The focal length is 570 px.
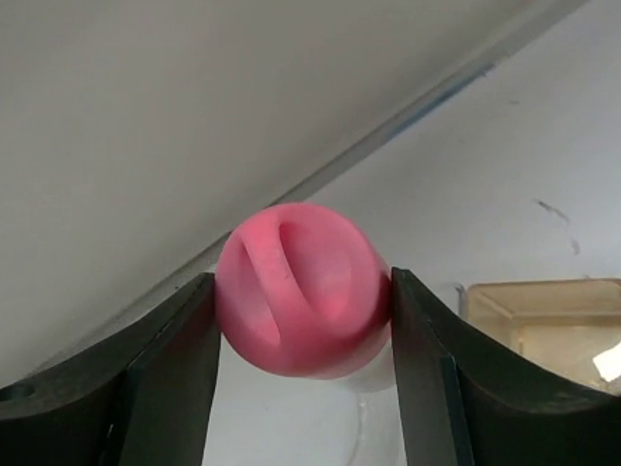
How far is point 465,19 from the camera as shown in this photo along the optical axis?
41.3 cm

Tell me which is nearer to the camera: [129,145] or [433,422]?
[433,422]

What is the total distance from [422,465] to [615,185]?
299mm

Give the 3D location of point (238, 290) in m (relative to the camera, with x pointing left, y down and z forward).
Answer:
(0.017, 0.013, 0.134)

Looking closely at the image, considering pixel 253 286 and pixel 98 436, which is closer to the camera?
pixel 98 436

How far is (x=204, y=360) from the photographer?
122 mm

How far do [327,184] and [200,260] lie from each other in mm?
151

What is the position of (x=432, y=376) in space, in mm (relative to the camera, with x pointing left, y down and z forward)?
(-19, 22, 87)

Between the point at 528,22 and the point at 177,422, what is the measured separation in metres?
0.425

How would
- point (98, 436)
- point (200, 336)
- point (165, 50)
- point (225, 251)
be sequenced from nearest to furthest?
point (98, 436) < point (200, 336) < point (225, 251) < point (165, 50)

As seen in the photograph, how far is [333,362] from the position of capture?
0.432 ft

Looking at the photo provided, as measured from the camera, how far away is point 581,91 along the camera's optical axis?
1.214 ft

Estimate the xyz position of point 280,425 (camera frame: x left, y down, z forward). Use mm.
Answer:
(22, 142, 427)

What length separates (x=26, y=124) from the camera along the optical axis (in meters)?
0.380

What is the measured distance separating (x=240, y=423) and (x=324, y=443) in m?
0.081

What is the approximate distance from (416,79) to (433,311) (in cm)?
37.5

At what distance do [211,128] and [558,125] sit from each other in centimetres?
25.0

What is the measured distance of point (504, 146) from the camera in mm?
390

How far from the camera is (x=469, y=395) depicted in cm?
7.2

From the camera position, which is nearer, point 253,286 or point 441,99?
point 253,286

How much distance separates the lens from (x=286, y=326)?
0.420 feet

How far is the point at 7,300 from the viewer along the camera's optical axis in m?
0.545

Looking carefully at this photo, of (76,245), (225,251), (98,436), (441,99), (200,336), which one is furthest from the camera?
(76,245)
